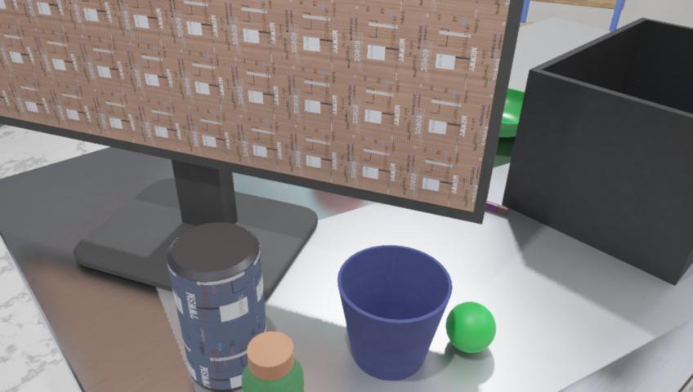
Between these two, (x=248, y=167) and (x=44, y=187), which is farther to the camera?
(x=44, y=187)

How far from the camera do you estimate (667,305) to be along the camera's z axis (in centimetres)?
53.2

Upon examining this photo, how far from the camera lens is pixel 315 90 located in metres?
0.460

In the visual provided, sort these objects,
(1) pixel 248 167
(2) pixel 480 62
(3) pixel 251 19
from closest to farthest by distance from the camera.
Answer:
(2) pixel 480 62 → (3) pixel 251 19 → (1) pixel 248 167

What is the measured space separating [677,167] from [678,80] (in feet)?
1.004

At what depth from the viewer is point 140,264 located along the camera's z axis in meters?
0.554

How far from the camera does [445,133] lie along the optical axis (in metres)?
0.440

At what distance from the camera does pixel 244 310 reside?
0.403m

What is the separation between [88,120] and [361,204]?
312mm

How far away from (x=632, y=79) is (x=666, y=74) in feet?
0.148

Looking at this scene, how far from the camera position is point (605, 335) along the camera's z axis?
49.9cm

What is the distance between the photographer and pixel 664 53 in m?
0.748

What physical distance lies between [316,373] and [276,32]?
11.00 inches

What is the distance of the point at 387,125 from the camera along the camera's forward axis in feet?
1.490

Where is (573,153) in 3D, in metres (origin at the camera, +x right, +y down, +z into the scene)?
(0.237, -0.045, 0.580)

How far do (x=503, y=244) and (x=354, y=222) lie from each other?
16.7 centimetres

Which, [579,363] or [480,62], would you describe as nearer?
[480,62]

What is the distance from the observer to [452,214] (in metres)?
0.478

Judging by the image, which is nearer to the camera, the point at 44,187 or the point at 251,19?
the point at 251,19

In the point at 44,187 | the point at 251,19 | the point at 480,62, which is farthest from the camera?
the point at 44,187

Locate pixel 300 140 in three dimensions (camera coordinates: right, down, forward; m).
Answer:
(-0.041, -0.049, 0.491)

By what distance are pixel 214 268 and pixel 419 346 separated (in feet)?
0.550

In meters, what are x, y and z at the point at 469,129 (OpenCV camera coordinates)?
(0.096, -0.052, 0.432)
